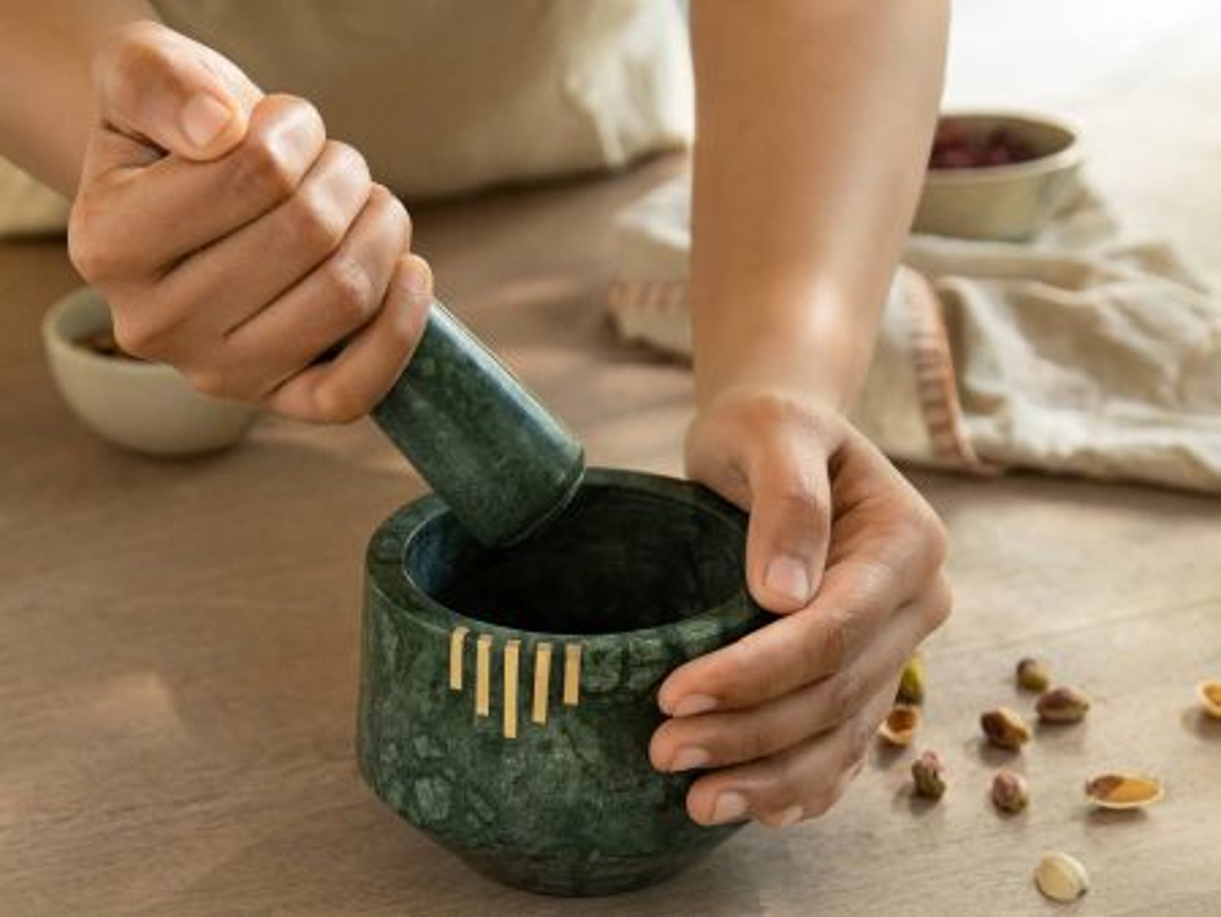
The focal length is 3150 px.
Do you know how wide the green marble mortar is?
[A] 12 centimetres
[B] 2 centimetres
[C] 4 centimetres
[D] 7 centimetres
A
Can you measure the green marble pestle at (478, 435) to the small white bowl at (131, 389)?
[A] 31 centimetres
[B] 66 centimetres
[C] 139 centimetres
A
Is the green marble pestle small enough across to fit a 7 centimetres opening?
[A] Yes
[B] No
A
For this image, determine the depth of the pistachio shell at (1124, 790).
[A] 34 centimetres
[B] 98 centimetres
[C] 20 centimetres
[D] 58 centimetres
B
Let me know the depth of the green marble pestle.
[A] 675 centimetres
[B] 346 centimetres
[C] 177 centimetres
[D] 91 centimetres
D
